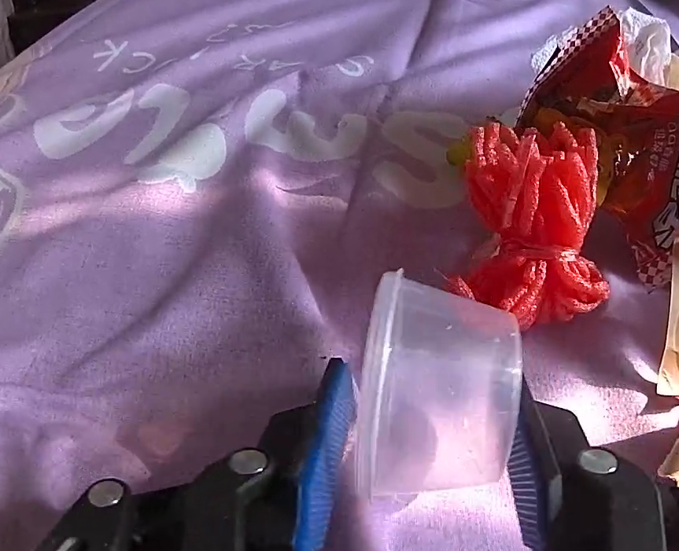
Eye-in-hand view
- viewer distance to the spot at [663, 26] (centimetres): 17
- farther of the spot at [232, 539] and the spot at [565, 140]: spot at [565, 140]
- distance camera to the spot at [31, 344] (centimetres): 15
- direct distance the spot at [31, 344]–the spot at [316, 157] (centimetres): 14
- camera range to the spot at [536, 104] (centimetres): 17
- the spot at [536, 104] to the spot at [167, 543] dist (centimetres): 18
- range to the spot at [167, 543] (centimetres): 7
